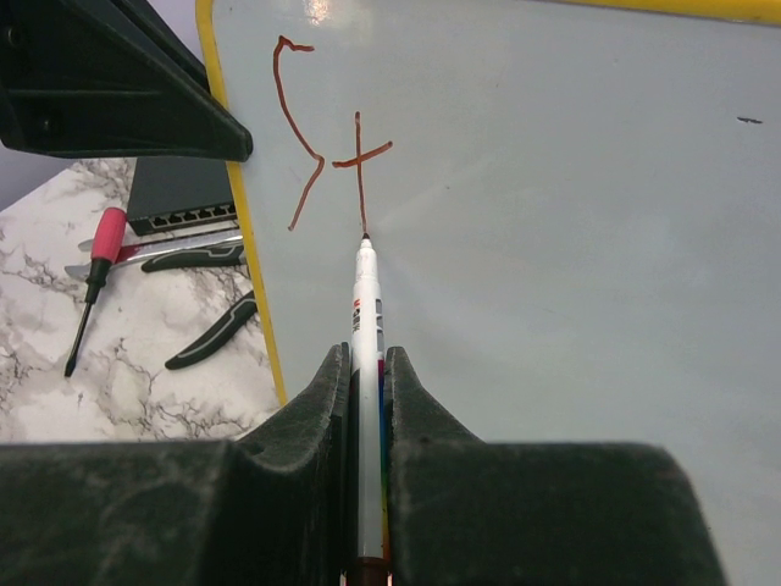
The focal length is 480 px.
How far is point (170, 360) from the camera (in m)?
0.380
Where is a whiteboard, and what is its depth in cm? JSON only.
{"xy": [574, 198], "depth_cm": 16.6}
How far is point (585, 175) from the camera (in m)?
0.161
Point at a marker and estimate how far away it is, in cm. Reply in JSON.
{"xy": [367, 521], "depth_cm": 9.4}
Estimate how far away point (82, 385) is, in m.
0.381
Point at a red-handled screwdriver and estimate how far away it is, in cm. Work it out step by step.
Position in the image: (110, 232)
Opposite edges: (67, 376), (117, 209)
Span in pixels = sqrt((117 - 67)**2 + (376 - 209)**2) = 174 px
Physical span ~ 15.9 cm
Distance = focal length * physical span / span in pixels = 480 * 15.9 / 174 = 43.9 cm
